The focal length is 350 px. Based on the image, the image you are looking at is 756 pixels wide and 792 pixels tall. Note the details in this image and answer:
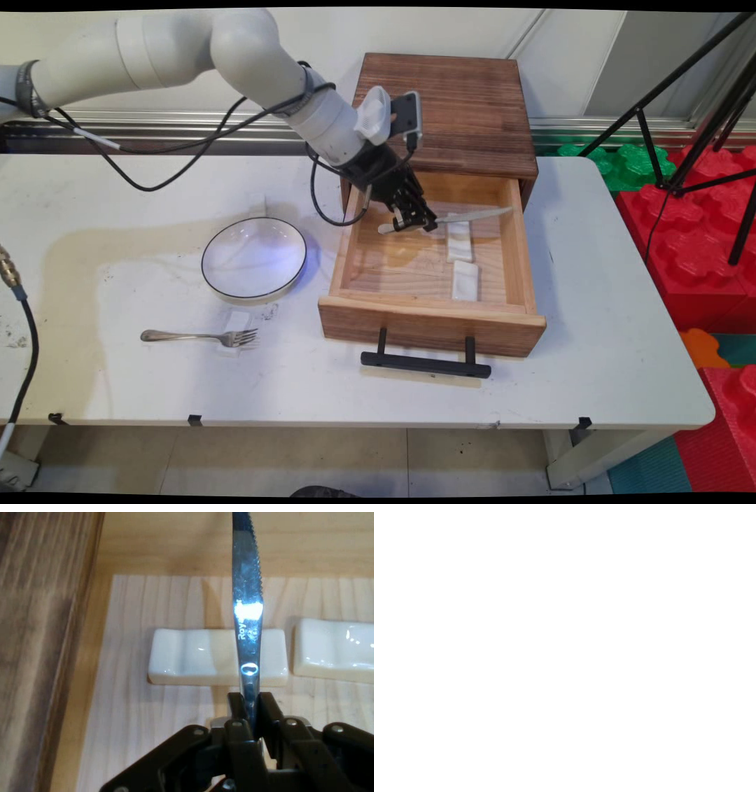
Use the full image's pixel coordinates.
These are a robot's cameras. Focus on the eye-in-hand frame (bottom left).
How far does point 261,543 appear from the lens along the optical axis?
0.911 feet

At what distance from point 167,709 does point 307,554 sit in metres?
0.17

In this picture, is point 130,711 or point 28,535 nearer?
point 28,535

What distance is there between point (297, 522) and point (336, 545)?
42 millimetres

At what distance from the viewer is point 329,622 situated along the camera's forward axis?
0.919ft

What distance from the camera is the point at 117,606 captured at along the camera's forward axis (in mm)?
320

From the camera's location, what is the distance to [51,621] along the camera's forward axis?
19.1 centimetres

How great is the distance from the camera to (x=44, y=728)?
0.17 meters

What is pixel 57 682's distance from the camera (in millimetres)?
179

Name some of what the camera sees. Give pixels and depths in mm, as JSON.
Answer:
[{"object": "table knife", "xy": [247, 618], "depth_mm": 171}]

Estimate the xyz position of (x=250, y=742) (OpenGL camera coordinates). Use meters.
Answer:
(0.021, -0.030, -0.117)

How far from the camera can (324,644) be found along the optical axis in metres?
0.27

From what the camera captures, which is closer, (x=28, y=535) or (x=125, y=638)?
(x=28, y=535)

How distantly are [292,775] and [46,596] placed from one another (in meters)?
0.16

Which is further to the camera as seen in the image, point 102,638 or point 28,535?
point 102,638

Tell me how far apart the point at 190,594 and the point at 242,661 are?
0.16m

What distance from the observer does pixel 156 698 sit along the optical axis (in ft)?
0.93

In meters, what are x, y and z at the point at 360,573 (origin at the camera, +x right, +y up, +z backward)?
(0.146, 0.067, -0.302)
